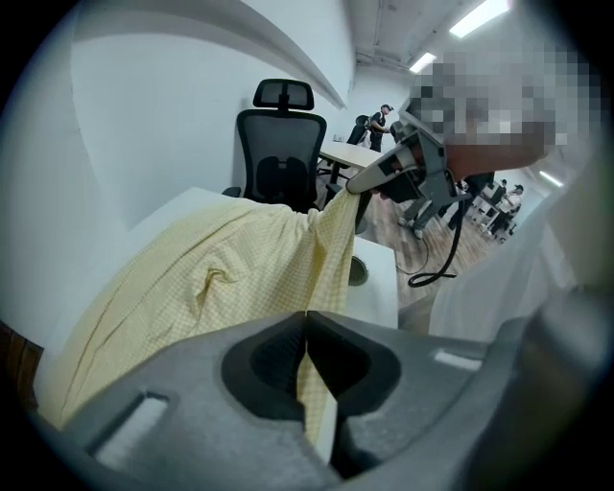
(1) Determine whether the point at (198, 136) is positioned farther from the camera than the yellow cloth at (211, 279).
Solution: Yes
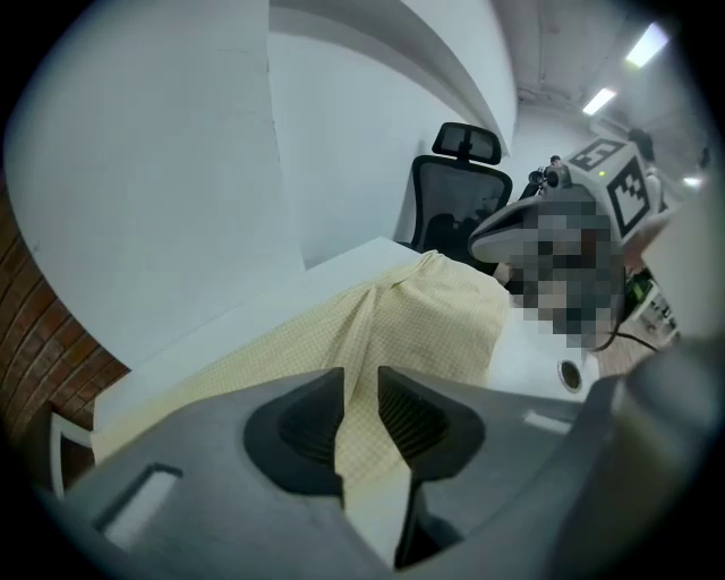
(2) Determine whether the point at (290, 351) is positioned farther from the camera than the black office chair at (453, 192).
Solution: No
